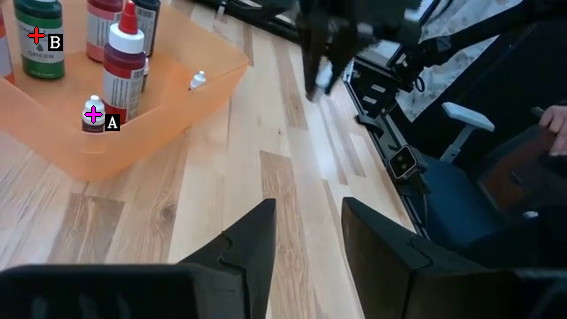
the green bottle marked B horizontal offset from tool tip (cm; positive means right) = -24.8
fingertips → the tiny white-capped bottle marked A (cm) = 24.0
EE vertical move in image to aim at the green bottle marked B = up
